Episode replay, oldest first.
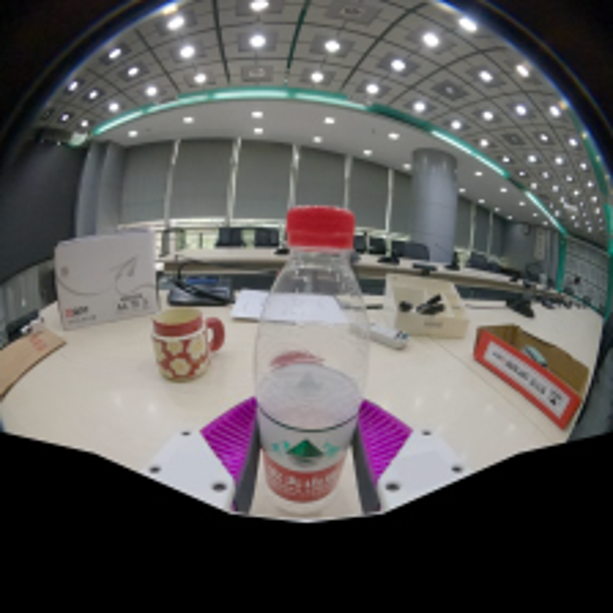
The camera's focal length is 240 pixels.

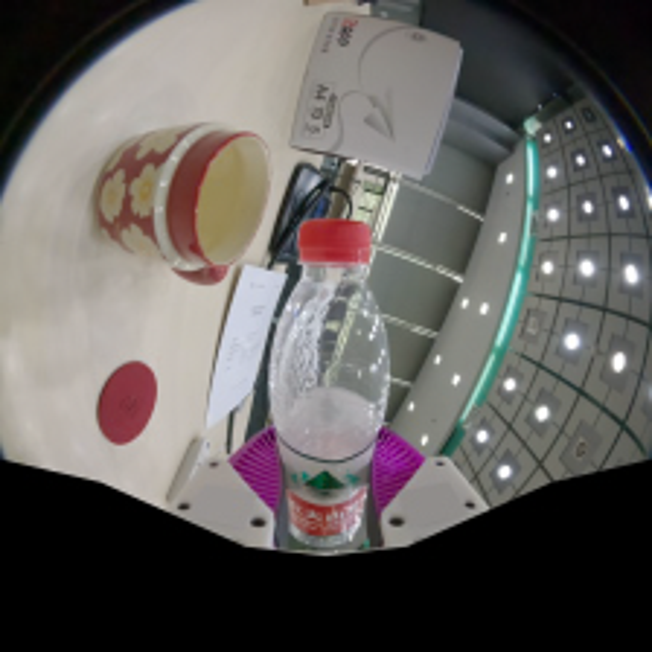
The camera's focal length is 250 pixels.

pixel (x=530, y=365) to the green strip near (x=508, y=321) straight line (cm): 88
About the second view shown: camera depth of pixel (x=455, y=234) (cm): 443
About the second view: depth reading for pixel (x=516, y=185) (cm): 278
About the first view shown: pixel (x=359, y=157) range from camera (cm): 504
